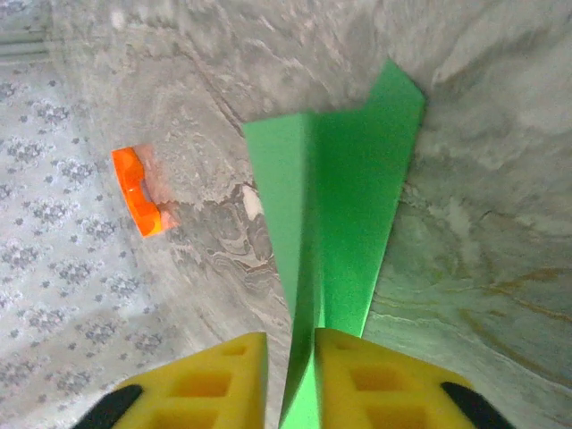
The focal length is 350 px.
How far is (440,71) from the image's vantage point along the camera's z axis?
0.076m

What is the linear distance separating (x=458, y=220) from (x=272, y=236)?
0.096 meters

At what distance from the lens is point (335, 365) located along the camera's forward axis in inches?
2.82

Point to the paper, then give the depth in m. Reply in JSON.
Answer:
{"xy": [349, 214], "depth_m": 0.112}

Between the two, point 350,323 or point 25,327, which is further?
point 25,327

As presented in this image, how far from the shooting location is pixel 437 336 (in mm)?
104

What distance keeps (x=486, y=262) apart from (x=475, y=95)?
3.9 centimetres

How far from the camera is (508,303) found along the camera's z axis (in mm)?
82

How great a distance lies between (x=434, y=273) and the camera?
9.7 cm

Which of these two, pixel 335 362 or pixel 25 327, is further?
pixel 25 327

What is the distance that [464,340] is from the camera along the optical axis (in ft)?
0.317

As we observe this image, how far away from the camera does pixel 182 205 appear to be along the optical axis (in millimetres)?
268

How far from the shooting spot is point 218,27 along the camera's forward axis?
5.57 inches

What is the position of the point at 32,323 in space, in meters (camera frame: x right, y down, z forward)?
(-0.422, 0.179, 0.573)

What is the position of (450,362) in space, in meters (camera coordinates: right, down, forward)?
(0.049, 0.044, 0.103)

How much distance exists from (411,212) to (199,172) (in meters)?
0.150

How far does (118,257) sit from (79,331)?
13.9cm

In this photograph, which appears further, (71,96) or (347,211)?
(71,96)
